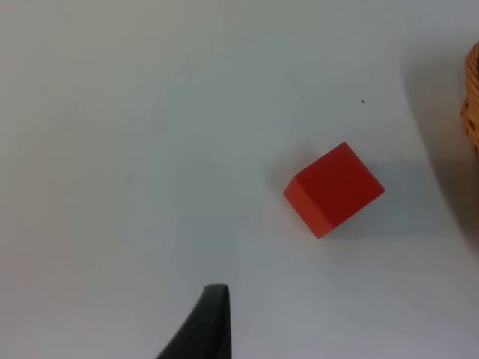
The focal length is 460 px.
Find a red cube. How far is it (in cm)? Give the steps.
Pixel: (334, 189)
Opposite edges: (298, 214), (364, 165)
Span in pixels = √((364 - 298)² + (214 - 165)²) = 82 px
Real span ≈ 6.5 cm
Distance from the camera = focal length × real span / span in pixels = 460 × 6.5 / 82 = 36.5 cm
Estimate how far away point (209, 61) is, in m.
0.411
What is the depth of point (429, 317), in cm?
35.8
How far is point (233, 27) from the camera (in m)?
0.424
